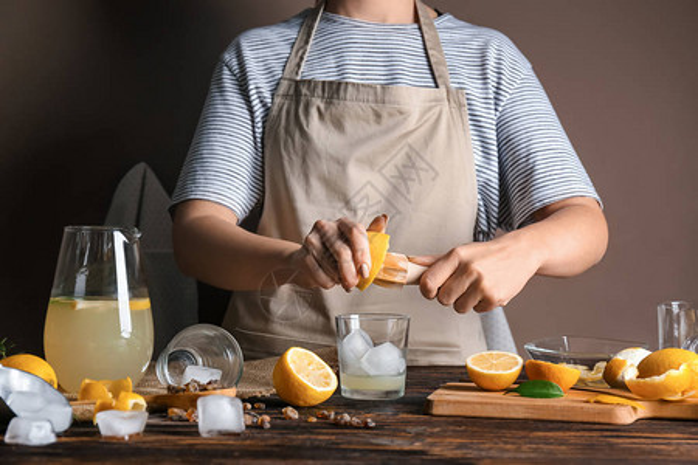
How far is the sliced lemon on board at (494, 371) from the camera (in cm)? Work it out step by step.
Edges: (465, 366), (523, 366)
True size: about 7.3 cm
Size in the image = 523 - 465 = 58 px
Focal length: about 830 px
Distance = focal length * true size / size in the image = 830 * 7.3 / 58 = 104.5 cm
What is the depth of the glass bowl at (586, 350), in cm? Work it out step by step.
Edges: (532, 341), (649, 349)
True size: about 17.0 cm
Size in the image = sqrt((649 - 532)^2 + (349 - 341)^2) = 117 px
Distance = focal length * true size / size in the image = 830 * 17.0 / 117 = 120.6 cm
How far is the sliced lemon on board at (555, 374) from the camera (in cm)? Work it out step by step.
Edges: (524, 363), (577, 381)
True size: about 7.0 cm
Size in the image = sqrt((577 - 524)^2 + (381 - 363)^2) = 56 px
Distance = focal length * true size / size in the image = 830 * 7.0 / 56 = 103.8 cm
